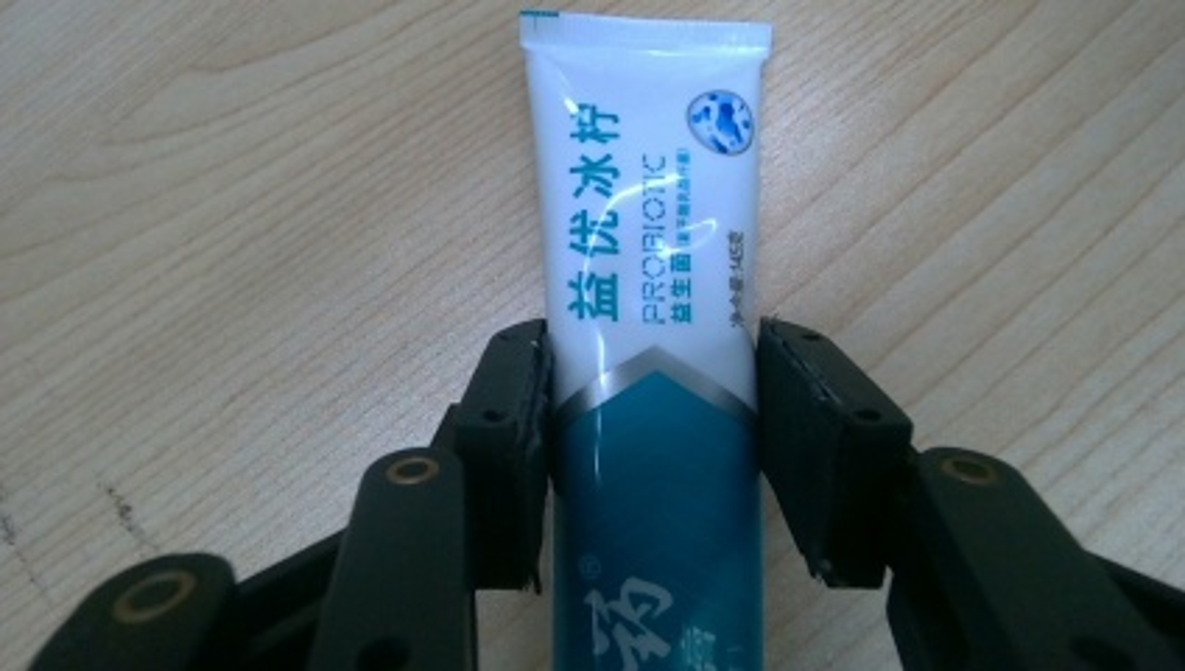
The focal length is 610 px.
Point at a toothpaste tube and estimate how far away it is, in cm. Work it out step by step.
Position in the image: (644, 85)
Edges: (551, 341), (750, 341)
Span in the image = 750 - 551 = 199 px
True span ≈ 2.8 cm
Distance from the camera = focal length · true span / span in the image = 610 · 2.8 / 199 = 8.6 cm
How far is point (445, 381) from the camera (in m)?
0.116
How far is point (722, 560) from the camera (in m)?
0.084
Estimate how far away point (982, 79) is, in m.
0.115
